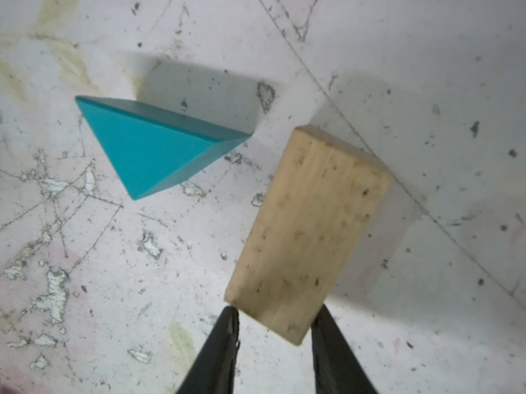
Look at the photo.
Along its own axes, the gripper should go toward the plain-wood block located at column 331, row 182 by 16mm to the right and 52mm up.
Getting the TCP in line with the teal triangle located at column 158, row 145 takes 37mm to the left and 57mm up.
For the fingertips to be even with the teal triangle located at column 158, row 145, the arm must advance 16mm.
